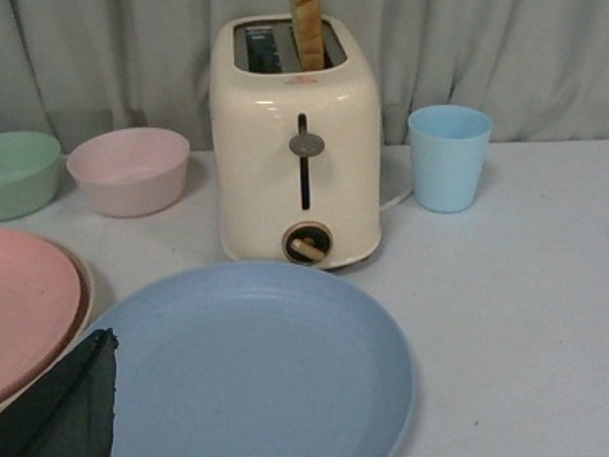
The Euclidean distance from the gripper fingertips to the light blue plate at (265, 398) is thirty-four centimetres.
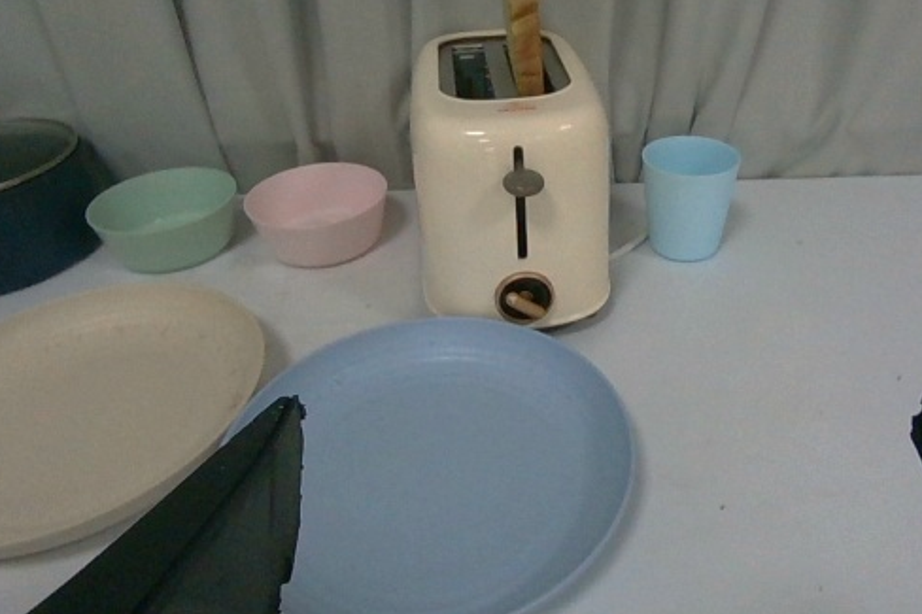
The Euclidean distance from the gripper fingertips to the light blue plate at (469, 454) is thirty-five centimetres.
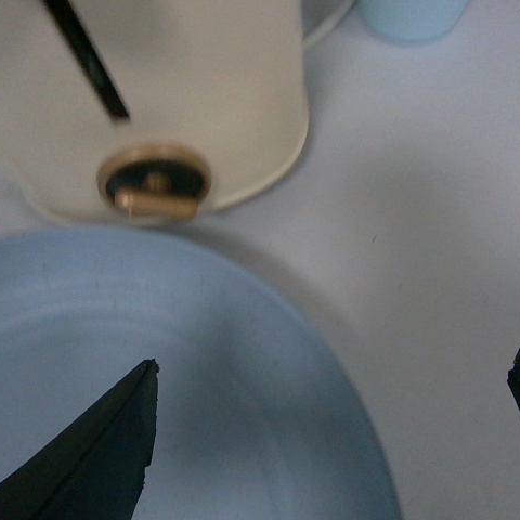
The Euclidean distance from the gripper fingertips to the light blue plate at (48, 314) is thirteen centimetres.
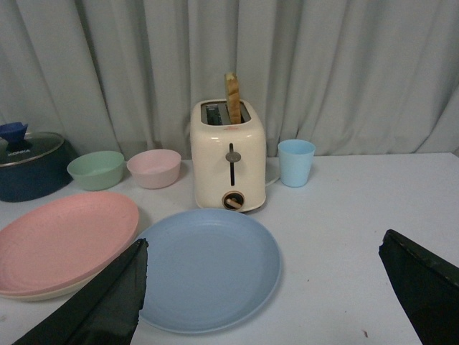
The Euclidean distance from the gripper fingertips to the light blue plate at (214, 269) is thirty-five centimetres.
